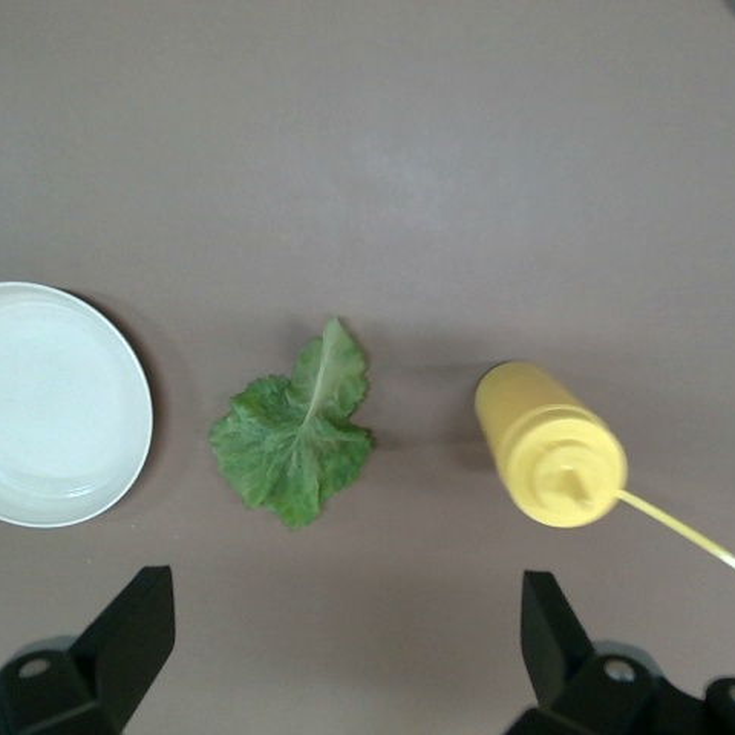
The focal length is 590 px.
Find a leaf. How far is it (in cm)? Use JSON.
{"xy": [288, 447], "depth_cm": 46.6}
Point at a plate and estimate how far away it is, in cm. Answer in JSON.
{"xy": [29, 412], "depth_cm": 48.2}
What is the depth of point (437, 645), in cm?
51.1
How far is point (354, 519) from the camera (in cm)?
49.4
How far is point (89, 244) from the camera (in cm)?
46.1
